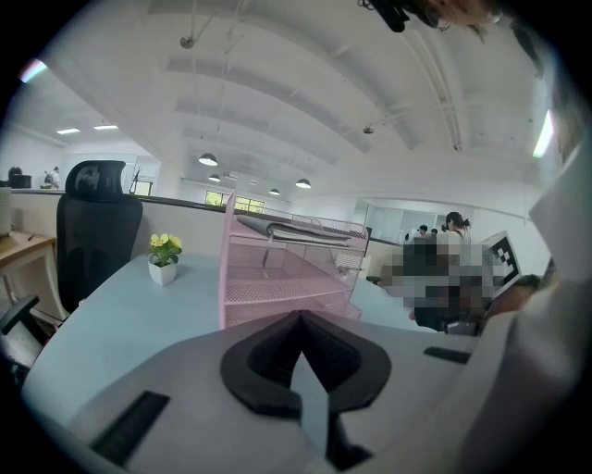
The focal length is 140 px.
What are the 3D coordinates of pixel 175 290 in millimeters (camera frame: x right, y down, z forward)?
(-362, 153, 319)

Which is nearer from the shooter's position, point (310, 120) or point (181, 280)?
point (181, 280)

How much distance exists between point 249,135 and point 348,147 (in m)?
2.898

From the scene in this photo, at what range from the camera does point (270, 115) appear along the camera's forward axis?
2.737 m

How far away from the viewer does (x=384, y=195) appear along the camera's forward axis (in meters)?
3.352

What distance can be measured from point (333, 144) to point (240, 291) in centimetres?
440.1

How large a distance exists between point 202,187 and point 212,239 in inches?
237.20

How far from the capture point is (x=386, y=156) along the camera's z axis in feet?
10.099

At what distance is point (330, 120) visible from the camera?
265.5 cm

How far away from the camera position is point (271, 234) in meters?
0.141

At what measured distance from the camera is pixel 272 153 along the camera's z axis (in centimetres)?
416.8

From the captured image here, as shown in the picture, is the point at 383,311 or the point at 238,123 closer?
the point at 383,311

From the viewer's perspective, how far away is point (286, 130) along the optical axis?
3.183 m

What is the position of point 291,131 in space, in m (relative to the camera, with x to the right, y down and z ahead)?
(-0.175, -2.862, 3.227)

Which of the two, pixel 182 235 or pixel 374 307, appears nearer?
pixel 374 307

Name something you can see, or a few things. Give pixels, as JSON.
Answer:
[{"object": "notebook", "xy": [291, 229]}, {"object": "black office chair", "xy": [93, 236]}, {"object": "organizer", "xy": [278, 282]}]

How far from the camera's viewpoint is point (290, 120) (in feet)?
9.396

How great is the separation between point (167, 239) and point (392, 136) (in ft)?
13.785
